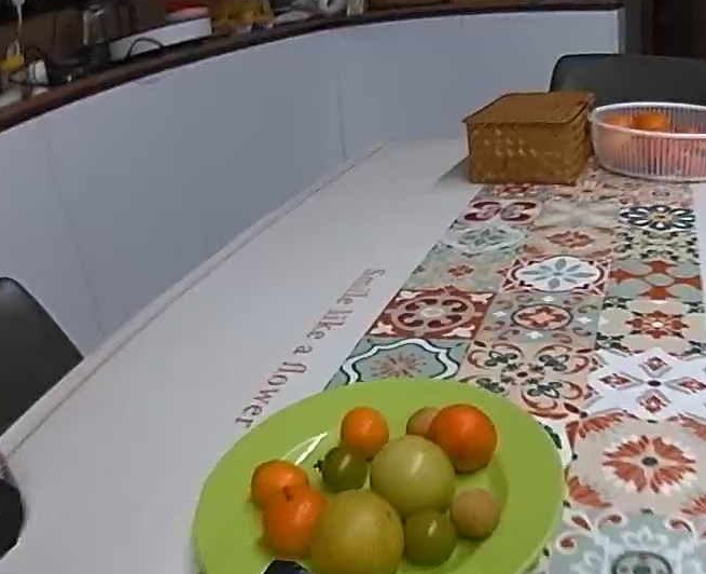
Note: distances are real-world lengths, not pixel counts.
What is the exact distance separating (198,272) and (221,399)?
310 mm

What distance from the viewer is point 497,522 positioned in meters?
0.327

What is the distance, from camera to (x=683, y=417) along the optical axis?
39.7 centimetres

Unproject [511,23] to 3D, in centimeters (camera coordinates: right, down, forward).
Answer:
(42.3, -79.1, 182.8)

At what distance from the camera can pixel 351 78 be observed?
2.094 metres

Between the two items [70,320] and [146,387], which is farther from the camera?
[70,320]

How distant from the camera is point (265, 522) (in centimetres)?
34.7

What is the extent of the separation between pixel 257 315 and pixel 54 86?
106.8cm

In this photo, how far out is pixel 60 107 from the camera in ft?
3.811

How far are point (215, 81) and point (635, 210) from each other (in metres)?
1.131

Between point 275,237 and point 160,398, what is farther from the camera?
point 275,237

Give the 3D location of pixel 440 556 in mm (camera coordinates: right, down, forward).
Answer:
(41, 137, 319)

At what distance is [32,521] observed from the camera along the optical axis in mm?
432

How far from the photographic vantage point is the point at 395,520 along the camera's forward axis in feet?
1.028

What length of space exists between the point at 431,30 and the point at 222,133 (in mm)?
747

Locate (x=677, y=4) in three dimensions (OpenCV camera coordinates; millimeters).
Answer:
(1037, -1019, 1958)

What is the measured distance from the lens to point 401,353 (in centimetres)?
54.2

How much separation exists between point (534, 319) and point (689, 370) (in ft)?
0.483

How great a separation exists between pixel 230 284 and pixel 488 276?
292 mm

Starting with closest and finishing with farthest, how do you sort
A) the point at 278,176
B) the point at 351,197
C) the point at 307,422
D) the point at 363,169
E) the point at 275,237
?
the point at 307,422 → the point at 275,237 → the point at 351,197 → the point at 363,169 → the point at 278,176

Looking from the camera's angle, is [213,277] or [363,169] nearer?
[213,277]

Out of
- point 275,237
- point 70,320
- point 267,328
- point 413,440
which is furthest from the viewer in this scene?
point 70,320

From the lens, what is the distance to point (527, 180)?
0.912 m
